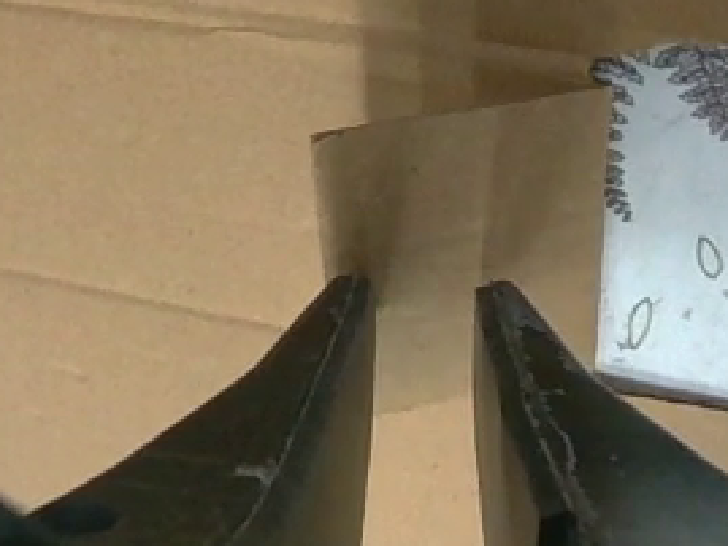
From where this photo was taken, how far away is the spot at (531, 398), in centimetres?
I'd estimate 10.1 centimetres.
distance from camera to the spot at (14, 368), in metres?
Roughly 0.218 metres from the viewpoint.
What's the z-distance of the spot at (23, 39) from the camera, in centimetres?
I'd say 17.6 centimetres.
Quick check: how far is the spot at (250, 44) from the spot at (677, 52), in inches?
Somewhere around 2.3 inches.
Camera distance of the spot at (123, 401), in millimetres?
I'd estimate 212 millimetres.
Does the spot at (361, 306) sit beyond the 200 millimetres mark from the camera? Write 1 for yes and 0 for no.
0
